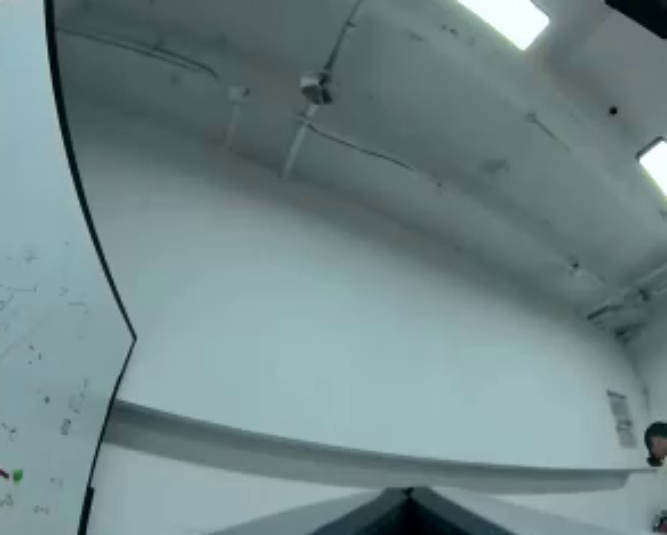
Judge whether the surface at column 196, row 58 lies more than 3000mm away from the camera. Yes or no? no
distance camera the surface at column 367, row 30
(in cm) 175.0cm
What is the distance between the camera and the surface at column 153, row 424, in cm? 126.2cm
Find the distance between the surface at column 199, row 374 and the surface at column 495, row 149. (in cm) 217.0cm
